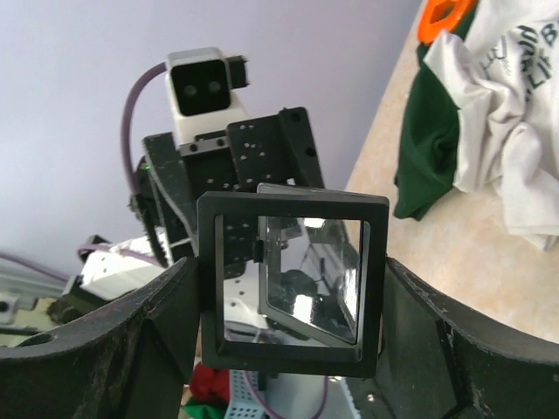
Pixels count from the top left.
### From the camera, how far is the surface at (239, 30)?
72.2 centimetres

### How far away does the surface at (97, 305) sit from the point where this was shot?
51.1 centimetres

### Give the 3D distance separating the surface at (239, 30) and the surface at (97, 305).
53.9 centimetres

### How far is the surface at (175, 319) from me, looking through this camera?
10.4 centimetres

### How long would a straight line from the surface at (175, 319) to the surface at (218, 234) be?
4.1 centimetres

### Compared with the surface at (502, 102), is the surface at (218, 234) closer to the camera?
yes

